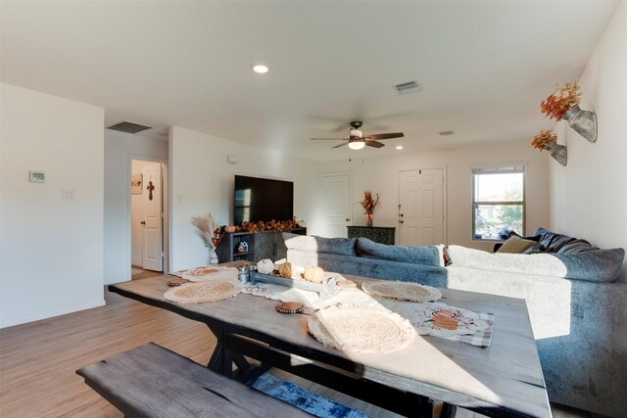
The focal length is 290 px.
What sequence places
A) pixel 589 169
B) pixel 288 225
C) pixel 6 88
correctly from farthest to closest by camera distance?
pixel 288 225, pixel 6 88, pixel 589 169

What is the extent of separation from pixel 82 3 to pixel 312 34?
4.61 ft

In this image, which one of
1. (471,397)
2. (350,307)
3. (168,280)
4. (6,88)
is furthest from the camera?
(6,88)

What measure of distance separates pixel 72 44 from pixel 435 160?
569cm

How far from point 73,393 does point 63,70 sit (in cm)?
261

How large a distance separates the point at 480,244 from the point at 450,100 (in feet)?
10.8

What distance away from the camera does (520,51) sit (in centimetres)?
227

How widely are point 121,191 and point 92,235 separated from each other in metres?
1.42

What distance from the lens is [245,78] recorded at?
2752mm

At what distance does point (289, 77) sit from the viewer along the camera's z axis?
2717 mm

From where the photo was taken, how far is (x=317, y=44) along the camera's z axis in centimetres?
217

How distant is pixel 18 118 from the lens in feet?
9.75

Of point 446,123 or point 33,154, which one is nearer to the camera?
point 33,154

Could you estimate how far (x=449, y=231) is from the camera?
576 centimetres

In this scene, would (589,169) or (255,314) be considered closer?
(255,314)

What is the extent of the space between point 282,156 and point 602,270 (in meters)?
5.41

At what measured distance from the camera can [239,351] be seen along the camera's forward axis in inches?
66.2

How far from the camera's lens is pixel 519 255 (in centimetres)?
194

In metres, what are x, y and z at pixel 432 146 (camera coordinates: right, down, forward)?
(2.28, -1.20, 5.62)

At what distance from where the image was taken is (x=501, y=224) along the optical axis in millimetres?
5387

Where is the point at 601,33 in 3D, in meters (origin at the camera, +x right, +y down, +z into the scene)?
(2.00, -1.22, 2.04)

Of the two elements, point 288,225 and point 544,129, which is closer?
point 544,129

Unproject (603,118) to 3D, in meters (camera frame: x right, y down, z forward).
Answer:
(2.00, -0.62, 2.02)
